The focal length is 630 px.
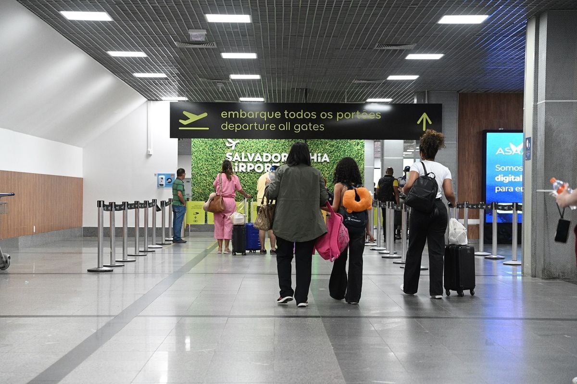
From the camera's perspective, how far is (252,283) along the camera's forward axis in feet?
26.0

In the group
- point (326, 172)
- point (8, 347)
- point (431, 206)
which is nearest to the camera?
point (8, 347)

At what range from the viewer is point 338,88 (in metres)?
14.5

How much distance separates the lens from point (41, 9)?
862 cm

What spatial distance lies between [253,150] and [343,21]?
445 inches

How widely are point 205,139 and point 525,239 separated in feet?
42.4

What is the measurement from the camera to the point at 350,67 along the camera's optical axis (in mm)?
12062

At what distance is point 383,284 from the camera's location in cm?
795

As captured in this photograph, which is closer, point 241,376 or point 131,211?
point 241,376

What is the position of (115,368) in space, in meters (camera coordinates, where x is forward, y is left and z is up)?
(3.99, 1.09, -1.11)

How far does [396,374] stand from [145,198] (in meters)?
14.2

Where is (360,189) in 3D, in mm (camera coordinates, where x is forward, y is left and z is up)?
(6477, -739, 22)

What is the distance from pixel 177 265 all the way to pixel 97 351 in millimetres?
5452

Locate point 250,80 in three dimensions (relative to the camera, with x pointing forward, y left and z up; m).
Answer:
(13.42, 0.80, 2.37)

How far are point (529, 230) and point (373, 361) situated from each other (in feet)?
18.4

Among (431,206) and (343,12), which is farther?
(343,12)

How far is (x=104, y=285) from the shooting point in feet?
25.4

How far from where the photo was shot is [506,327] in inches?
209

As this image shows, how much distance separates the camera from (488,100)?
1506cm

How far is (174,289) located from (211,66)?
585 cm

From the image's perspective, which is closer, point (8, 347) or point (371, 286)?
point (8, 347)

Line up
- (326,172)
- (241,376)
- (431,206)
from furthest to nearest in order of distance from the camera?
(326,172)
(431,206)
(241,376)

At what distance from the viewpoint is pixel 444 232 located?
6.77 meters
